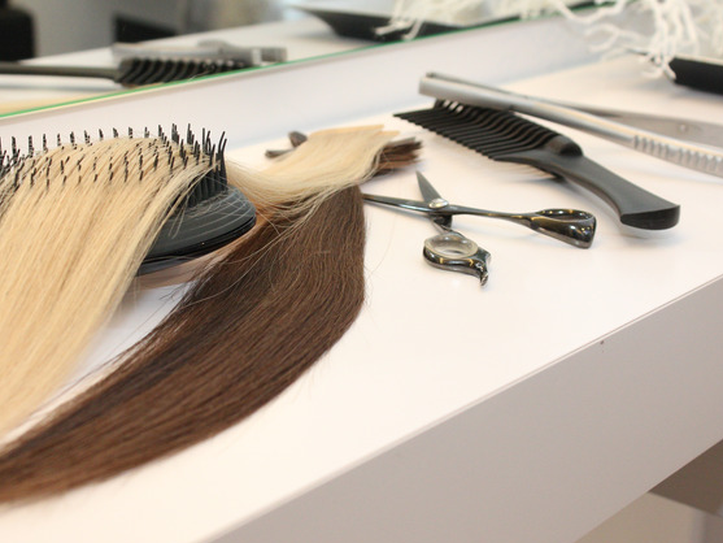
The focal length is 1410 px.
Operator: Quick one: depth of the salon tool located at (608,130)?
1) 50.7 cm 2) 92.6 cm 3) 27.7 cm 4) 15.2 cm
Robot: 2
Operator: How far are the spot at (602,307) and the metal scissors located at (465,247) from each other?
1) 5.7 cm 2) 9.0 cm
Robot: 2
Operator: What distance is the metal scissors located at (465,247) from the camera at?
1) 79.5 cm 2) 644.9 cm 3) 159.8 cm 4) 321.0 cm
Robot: 1
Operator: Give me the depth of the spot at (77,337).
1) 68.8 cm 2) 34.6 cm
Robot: 1
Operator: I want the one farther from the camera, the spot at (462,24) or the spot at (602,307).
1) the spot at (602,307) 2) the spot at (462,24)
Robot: 2
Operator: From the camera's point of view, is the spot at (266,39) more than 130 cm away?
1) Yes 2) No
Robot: 2
